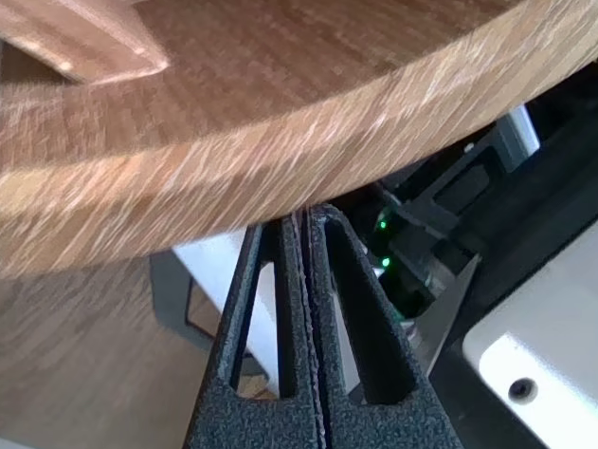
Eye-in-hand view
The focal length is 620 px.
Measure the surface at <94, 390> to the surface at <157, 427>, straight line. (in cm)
It comes to 13.6 cm.
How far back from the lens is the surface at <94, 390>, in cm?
Approximately 89.6 cm.
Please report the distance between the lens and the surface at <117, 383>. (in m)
The surface at <117, 383> sits about 0.904 m away.
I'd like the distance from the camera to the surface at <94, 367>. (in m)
Around 0.877 m.
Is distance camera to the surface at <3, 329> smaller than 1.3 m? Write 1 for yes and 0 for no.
1
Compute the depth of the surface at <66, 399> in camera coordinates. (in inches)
It's 34.9 in away.
